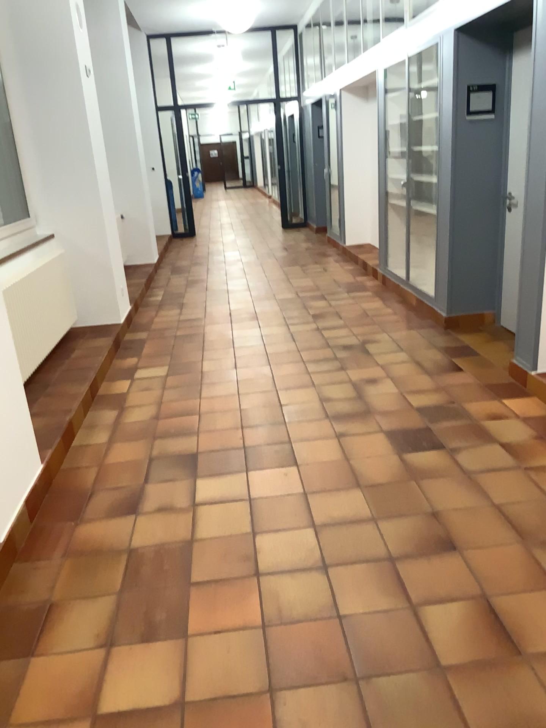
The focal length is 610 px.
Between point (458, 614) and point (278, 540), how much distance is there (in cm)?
73

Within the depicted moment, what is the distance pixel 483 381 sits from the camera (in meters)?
3.80

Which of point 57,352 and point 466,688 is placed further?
point 57,352

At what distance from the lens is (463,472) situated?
277cm

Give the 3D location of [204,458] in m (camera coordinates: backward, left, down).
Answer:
(-3.11, 0.34, 0.52)

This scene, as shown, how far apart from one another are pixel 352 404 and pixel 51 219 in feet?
9.44

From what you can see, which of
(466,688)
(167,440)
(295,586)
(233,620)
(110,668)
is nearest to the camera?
(466,688)

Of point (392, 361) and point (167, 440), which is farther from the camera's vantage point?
point (392, 361)

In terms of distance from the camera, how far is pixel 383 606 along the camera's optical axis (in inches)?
79.2

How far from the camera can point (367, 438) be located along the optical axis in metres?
3.18

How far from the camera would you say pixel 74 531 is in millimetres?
2555

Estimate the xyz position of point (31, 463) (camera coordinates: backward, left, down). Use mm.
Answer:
(-2688, 1066, 477)

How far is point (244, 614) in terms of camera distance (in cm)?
203

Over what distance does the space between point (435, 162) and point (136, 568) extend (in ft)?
12.8

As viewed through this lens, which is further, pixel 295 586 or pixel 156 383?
pixel 156 383

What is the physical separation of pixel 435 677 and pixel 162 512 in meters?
1.34

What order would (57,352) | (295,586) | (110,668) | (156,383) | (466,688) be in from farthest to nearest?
(57,352), (156,383), (295,586), (110,668), (466,688)

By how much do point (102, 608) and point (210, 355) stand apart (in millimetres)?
2710

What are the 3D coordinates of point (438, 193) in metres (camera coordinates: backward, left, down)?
(-4.76, -1.30, -1.28)

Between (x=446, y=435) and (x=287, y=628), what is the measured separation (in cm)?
153

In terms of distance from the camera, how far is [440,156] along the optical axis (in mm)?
4641

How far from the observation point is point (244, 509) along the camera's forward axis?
2.63 metres

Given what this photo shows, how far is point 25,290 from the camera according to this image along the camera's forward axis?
388 cm
